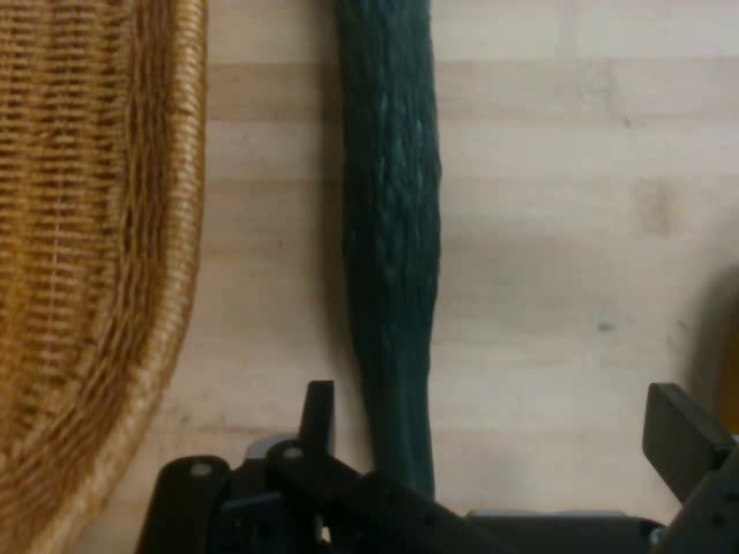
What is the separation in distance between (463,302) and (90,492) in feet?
0.47

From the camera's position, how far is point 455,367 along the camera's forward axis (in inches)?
10.35

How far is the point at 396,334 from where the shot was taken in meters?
0.25

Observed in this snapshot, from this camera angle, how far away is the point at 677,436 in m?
0.15

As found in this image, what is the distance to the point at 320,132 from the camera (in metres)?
0.28

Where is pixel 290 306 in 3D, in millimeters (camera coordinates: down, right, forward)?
(12, -31, 268)

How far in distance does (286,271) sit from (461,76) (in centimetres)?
10.5

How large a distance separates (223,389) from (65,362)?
2.28 inches

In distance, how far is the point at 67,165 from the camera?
271 mm

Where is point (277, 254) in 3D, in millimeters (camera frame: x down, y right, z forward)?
(-8, -36, 271)

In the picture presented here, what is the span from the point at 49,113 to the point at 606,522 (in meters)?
0.25

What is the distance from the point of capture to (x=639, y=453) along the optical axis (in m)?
0.26

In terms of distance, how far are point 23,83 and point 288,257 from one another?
12.5cm

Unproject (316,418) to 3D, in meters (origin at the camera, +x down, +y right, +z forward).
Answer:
(0.030, -0.011, 0.148)

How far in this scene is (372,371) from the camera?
25.2 centimetres

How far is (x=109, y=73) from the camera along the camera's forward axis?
0.913ft

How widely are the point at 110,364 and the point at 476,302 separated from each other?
0.451ft

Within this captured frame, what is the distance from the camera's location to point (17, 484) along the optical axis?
0.818 ft
